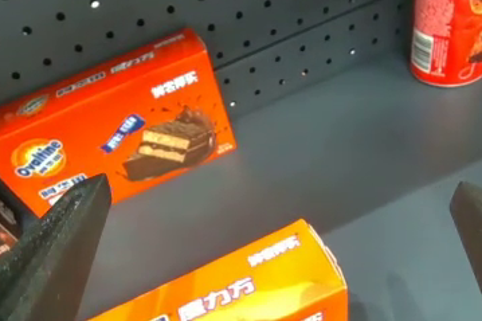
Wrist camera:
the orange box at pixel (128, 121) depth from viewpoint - 33.2 cm.
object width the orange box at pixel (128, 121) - 10.6 cm.
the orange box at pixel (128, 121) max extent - 17.4 cm.
